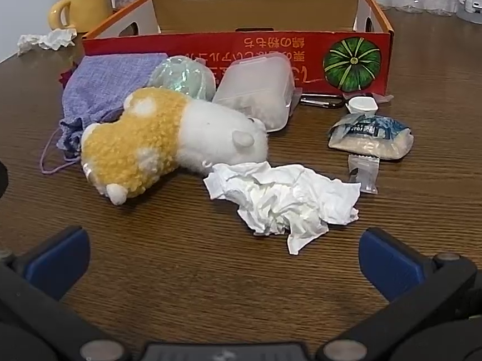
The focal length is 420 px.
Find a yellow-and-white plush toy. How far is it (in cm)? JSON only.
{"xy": [164, 129], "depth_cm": 29.9}
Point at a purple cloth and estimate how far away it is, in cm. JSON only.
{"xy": [96, 91], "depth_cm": 38.1}
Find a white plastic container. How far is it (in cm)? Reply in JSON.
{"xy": [257, 86], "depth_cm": 34.8}
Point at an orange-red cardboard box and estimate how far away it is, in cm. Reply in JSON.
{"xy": [198, 18], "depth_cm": 63.1}
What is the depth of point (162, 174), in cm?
30.4
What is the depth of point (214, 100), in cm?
35.2
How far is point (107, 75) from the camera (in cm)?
39.4
